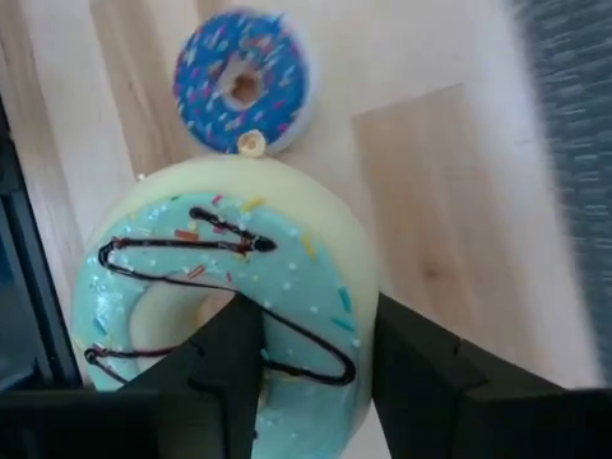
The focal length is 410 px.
[request] Need the closer of the mint-iced donut @ (301, 300) and the surface at (491, 170) to the camera.
[reply] The mint-iced donut @ (301, 300)
[request] Please tell me the depth of the surface at (311, 79) as seen from the camera.
[reply] Approx. 132 mm
[request] Order the surface at (353, 221) and the surface at (296, 166) by distance to the camera: which is closest?
[reply] The surface at (353, 221)
[request] Depth-wise, which is further back, the surface at (35, 295) or the surface at (190, 208)?
[reply] The surface at (35, 295)
[request] Range to the surface at (107, 249)?
[reply] Approx. 88 mm
